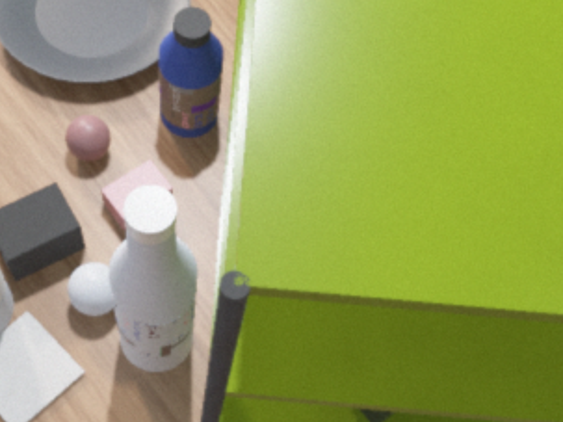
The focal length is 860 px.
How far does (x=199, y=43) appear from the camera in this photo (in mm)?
681

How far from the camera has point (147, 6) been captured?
0.83 metres

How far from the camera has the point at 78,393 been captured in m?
0.66

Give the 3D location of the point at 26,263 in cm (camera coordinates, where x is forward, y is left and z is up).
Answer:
(67.9, 20.7, -4.2)

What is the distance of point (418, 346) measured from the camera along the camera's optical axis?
0.42m

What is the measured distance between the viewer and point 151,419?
659 millimetres

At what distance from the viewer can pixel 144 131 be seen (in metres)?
0.78

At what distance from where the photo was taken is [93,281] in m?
0.66

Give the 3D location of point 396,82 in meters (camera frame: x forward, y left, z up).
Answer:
(0.321, -0.041, 0.046)

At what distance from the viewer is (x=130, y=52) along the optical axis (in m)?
0.80

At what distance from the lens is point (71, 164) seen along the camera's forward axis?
75.3 centimetres
